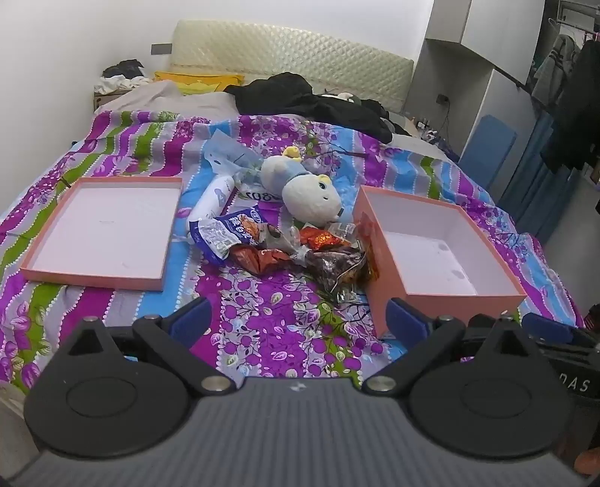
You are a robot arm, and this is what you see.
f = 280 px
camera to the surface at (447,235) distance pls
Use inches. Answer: ~28.3 inches
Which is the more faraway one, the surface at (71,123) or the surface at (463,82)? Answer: the surface at (463,82)
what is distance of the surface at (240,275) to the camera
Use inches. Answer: ~19.5 inches
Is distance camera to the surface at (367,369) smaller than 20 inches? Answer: yes
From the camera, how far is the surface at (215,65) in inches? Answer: ~66.5 inches
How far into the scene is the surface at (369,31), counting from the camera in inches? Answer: ~65.8 inches
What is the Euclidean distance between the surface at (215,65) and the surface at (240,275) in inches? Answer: ~71.9 inches
